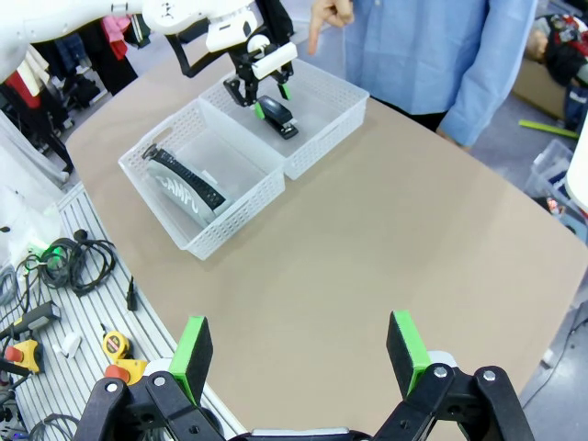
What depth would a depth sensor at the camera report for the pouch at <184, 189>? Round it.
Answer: 52 centimetres.
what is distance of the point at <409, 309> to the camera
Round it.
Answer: That's 46 centimetres.
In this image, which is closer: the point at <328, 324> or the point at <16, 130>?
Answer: The point at <328, 324> is nearer.
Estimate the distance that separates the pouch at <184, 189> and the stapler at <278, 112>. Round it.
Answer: Estimated: 25 centimetres.
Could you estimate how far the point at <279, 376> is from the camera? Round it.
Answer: Estimated at 44 centimetres.
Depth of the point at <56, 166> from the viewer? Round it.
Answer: Close to 210 centimetres.
